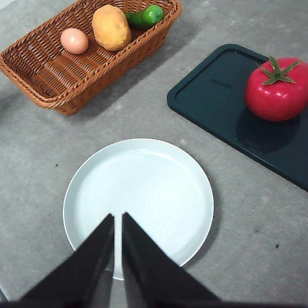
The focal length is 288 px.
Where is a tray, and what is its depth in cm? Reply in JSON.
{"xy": [227, 96], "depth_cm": 43.3}
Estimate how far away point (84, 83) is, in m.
0.43
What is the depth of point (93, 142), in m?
0.44
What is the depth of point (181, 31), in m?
0.54
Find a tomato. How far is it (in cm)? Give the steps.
Position in the image: (280, 89)
Edge pixels: (280, 121), (282, 58)
Span in pixels = √((282 - 280)² + (121 - 58)²) = 63 px
Physical span ≈ 7.9 cm
Distance = focal length · physical span / span in pixels = 288 · 7.9 / 63 = 36.1 cm
